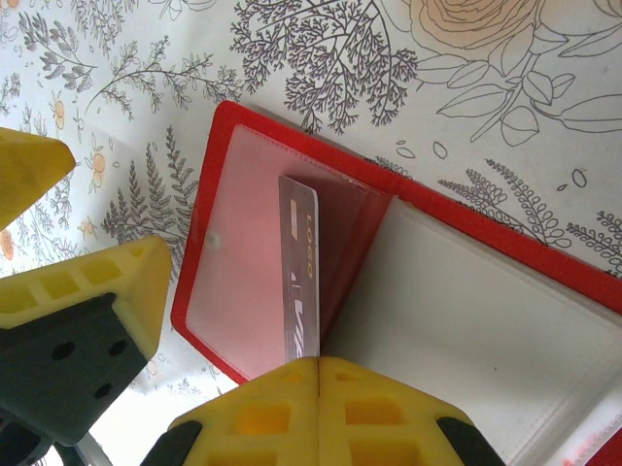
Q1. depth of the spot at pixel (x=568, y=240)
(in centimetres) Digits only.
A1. 9.3

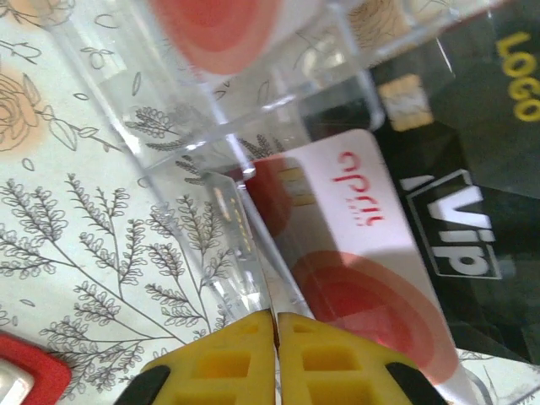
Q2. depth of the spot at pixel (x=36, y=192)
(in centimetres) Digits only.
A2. 11.6

